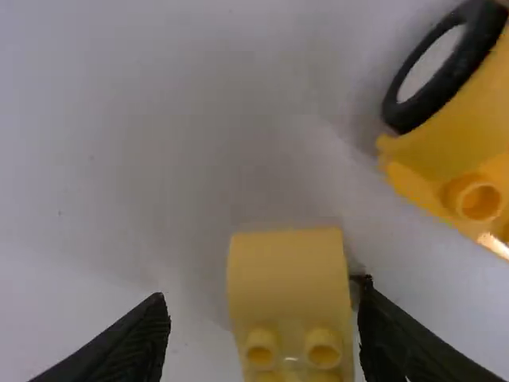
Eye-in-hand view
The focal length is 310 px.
How far apart are the fingertips and the light yellow block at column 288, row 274 (cm)? I'd put it at 2.7 cm.
